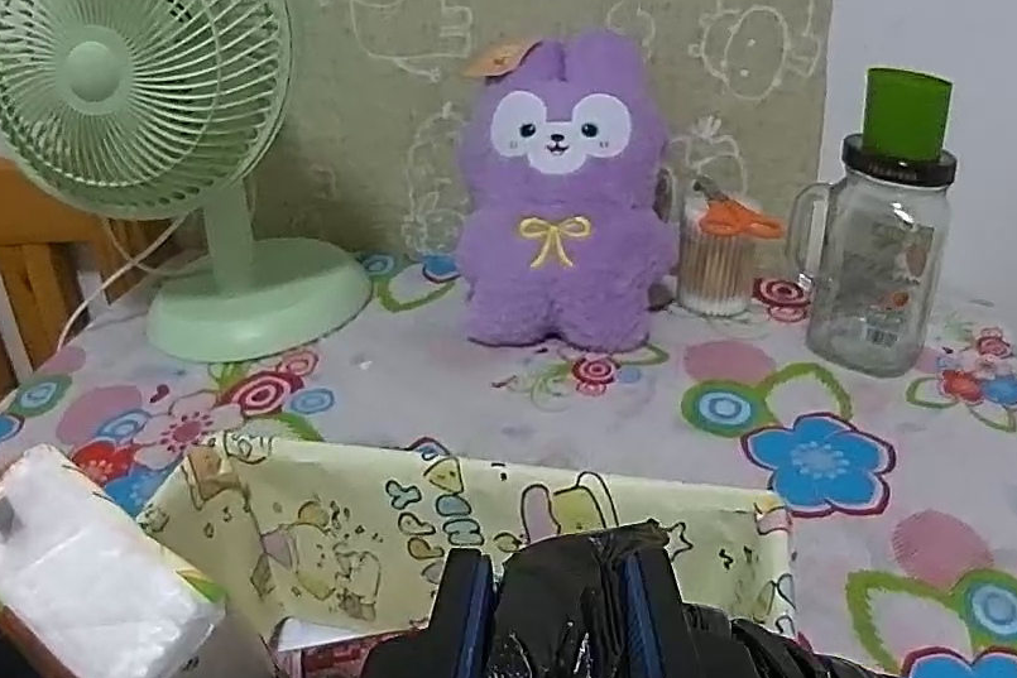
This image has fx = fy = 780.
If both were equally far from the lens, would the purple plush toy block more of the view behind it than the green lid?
yes
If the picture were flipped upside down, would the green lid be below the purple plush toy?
yes
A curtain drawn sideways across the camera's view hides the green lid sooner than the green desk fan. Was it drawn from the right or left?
right
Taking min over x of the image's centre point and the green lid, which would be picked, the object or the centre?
the centre
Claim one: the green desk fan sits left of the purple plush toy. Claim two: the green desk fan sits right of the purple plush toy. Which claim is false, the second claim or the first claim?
the second claim
